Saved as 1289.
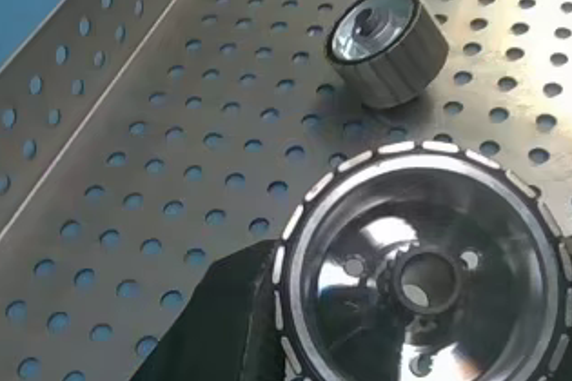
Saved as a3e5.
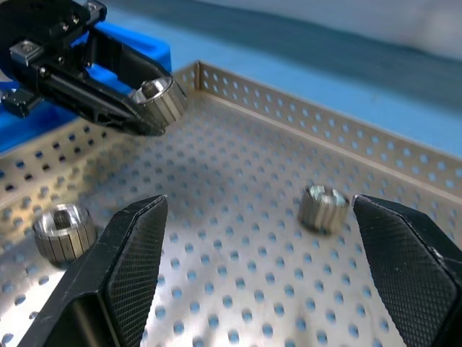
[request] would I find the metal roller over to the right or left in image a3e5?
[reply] Right
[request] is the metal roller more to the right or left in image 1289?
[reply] Right
